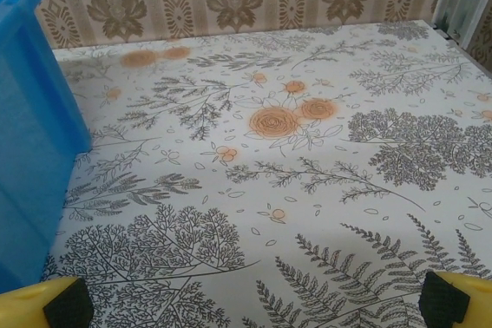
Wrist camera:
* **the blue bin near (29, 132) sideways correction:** Left 13.1 cm
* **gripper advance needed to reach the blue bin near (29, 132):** 11.8 cm
